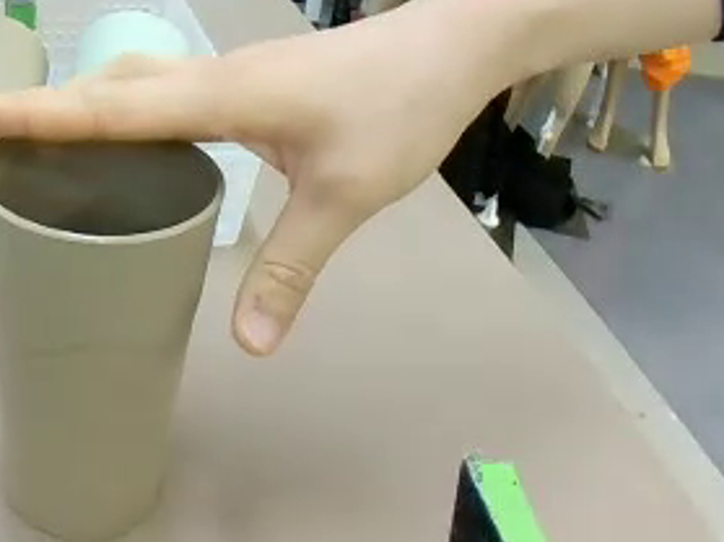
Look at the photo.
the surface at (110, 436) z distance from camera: 33.4 cm.
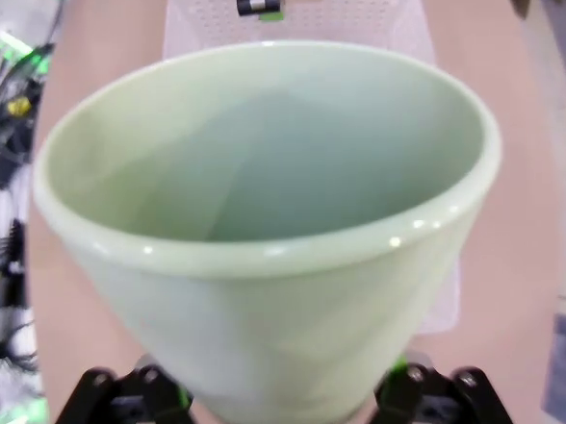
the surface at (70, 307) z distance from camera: 31.2 cm.
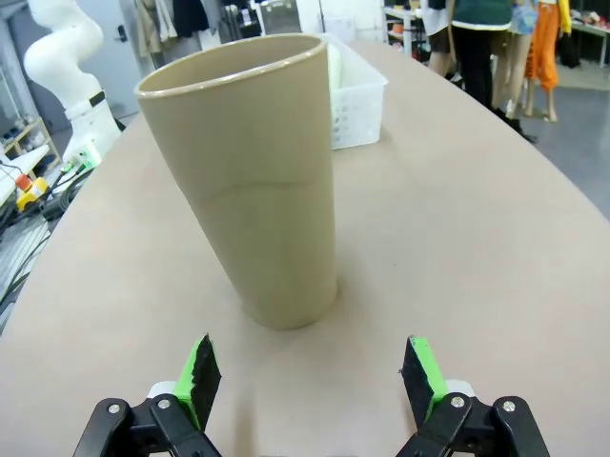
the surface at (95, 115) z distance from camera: 69.7 cm.
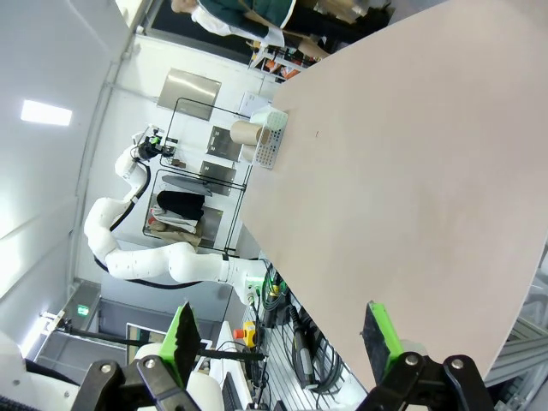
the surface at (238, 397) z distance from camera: 104.1 cm.
